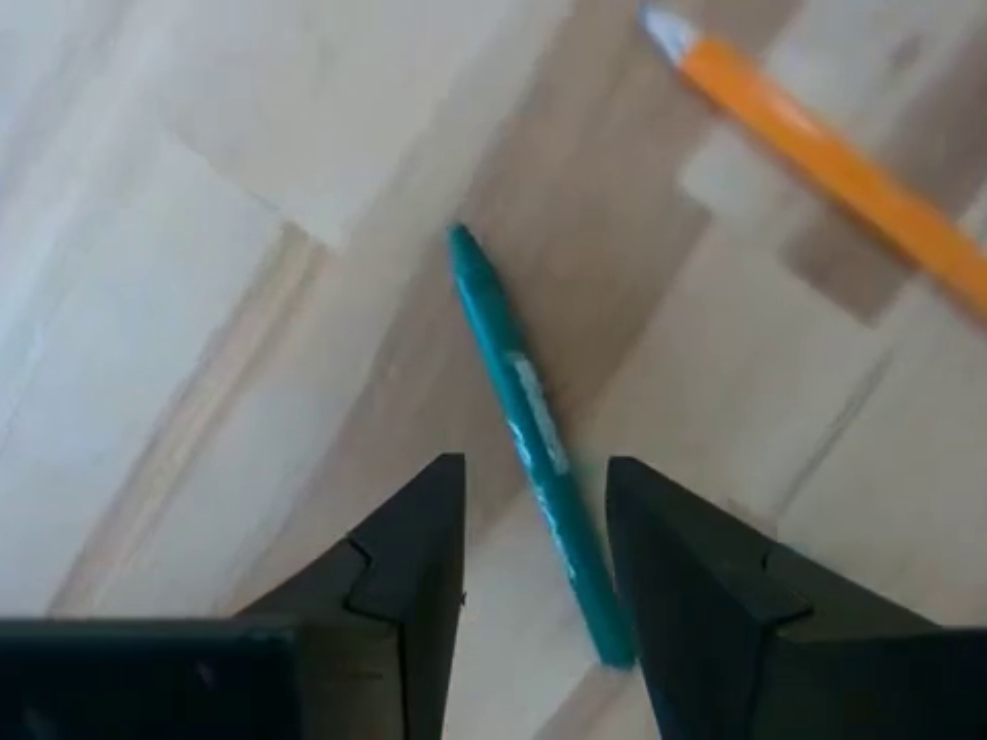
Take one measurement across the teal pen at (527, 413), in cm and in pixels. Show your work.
Real span ≈ 9.0 cm
Edges: (457, 225), (622, 668)
Apparent span = √((622 − 457)² + (668 − 225)²) = 473 px
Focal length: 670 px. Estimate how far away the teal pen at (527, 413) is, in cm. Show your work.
Depth = focal length × real span ÷ apparent span = 670 × 9.0 ÷ 473 = 12.7 cm
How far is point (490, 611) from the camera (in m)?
0.132
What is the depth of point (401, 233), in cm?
12.8
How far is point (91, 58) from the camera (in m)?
0.133
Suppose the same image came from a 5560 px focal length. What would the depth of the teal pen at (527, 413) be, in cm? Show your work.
Depth = focal length × real span ÷ apparent span = 5560 × 9.0 ÷ 473 = 105.8 cm
